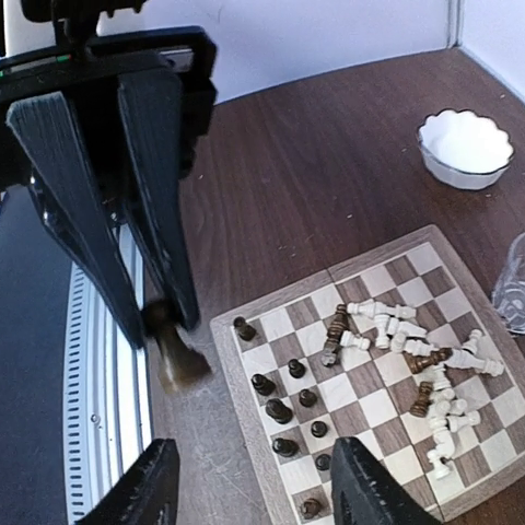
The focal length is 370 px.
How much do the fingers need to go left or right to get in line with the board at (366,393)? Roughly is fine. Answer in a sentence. I need to move sideways to line up with the board at (366,393), and the move is 11 centimeters right.
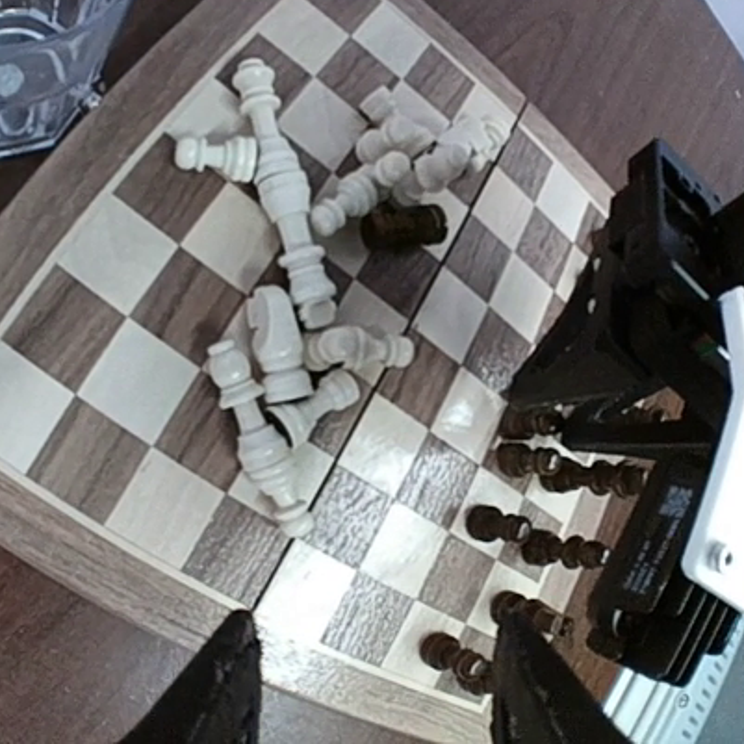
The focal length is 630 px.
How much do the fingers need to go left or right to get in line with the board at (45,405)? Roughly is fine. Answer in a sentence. I need to move sideways to line up with the board at (45,405), and the move is 10 centimeters left.
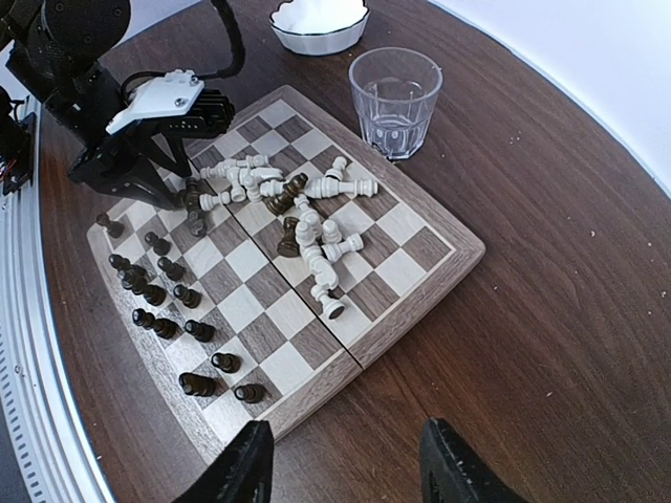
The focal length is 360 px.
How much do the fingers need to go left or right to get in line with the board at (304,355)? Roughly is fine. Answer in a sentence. I need to move sideways to line up with the board at (304,355), and the move is 3 centimeters left.
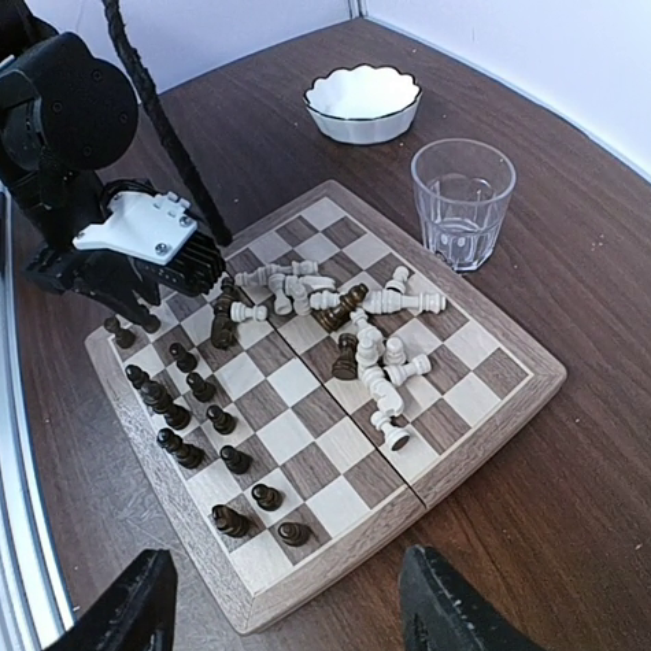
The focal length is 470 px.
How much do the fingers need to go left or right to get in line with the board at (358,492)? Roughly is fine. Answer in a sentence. I need to move sideways to line up with the board at (358,492), and the move is 5 centimeters right.
